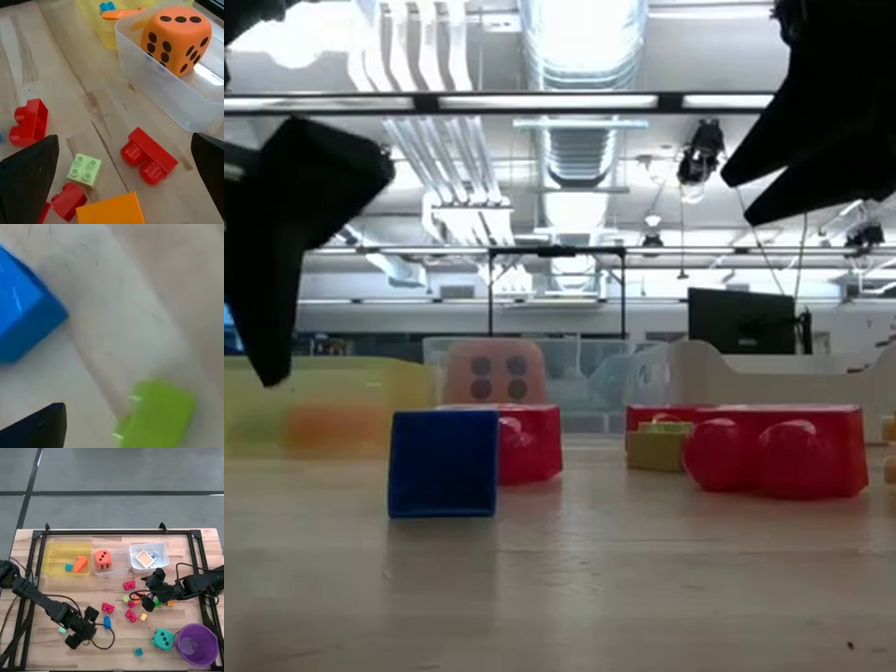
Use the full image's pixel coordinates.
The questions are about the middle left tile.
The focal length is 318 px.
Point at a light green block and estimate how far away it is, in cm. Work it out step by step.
Position in the image: (157, 426)
Edge pixels: (129, 414), (182, 437)
Span in pixels = √((182 - 129)² + (437 - 414)²) = 58 px
Physical span ≈ 2.4 cm
Depth = focal length × physical span / span in pixels = 318 × 2.4 / 58 = 13.2 cm
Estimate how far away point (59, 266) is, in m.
0.155
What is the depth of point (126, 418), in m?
0.145
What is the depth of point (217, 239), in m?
0.150
